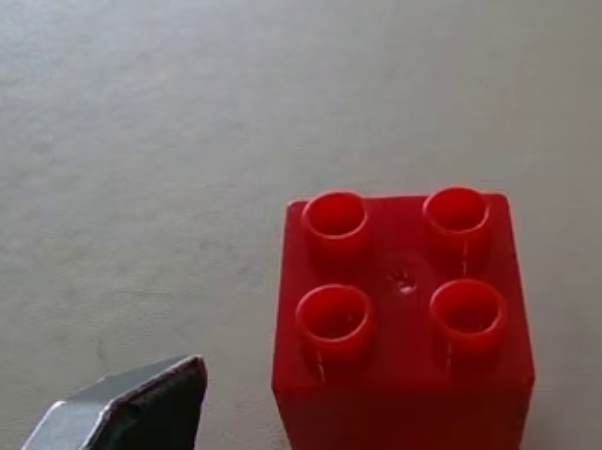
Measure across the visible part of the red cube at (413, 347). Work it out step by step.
Physical size ~ 3.3 cm
Edges: (276, 352), (530, 344)
Size in pixels = sqrt((530 - 276)**2 + (352 - 344)**2) = 254 px
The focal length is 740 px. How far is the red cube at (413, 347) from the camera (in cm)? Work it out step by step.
Distance = focal length * physical size / size in pixels = 740 * 3.3 / 254 = 9.6 cm
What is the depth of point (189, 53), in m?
0.189
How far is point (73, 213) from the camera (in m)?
0.156
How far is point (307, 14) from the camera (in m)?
0.198
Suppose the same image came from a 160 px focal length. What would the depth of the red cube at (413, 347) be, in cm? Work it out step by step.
Distance = focal length * physical size / size in pixels = 160 * 3.3 / 254 = 2.1 cm
